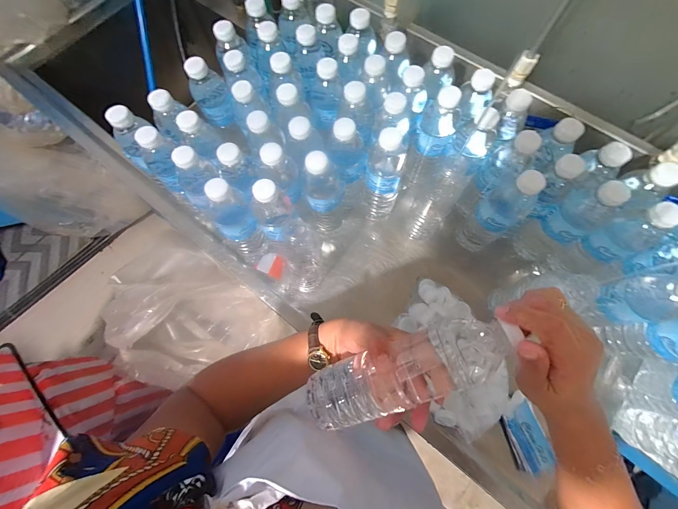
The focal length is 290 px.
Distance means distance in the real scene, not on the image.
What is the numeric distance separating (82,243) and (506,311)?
1.928m

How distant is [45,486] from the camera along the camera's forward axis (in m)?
0.203

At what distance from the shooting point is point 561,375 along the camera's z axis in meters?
0.220

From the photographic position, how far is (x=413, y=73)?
1.429 ft

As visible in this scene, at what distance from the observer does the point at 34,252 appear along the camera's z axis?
1.565 meters

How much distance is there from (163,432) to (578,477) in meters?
0.369

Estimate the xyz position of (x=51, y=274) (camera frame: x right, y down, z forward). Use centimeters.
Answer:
(-149.1, 10.2, 151.6)

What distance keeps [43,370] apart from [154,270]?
0.384 m

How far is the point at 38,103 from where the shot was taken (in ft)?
2.339

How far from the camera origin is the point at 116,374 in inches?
36.48

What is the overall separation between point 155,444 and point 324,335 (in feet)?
0.590

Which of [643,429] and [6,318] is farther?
[6,318]

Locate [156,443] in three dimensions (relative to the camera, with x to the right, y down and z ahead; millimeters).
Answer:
(-154, 160, 246)

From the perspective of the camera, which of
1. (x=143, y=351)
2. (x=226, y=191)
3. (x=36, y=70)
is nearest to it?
(x=226, y=191)

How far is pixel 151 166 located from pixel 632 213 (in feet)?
2.348

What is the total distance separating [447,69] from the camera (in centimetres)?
45.5

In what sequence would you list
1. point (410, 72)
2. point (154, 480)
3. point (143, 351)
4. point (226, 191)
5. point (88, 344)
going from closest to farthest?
point (154, 480)
point (226, 191)
point (410, 72)
point (143, 351)
point (88, 344)

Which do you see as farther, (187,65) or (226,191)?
(187,65)

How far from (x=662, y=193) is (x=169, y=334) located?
51.61 inches

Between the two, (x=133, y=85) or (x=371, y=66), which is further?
(x=133, y=85)

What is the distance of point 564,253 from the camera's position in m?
0.503

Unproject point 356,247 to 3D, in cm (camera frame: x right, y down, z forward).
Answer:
(3.5, -1.4, 57.7)

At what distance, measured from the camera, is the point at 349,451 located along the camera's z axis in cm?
29.1
